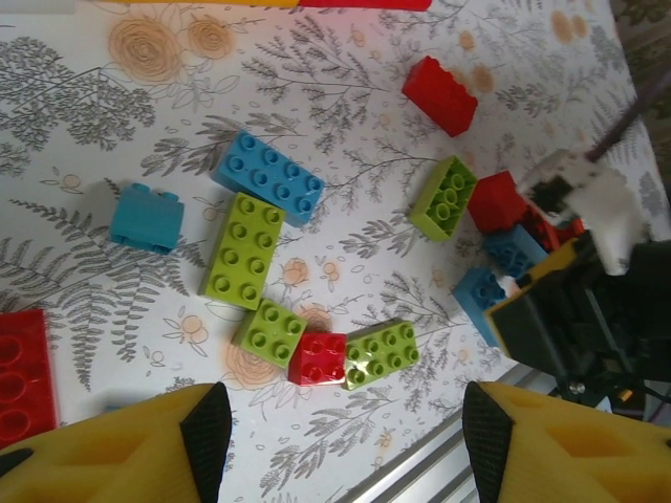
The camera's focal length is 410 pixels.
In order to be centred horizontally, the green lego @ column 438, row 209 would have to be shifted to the left.
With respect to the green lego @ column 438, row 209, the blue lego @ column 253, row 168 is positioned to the left in the frame.
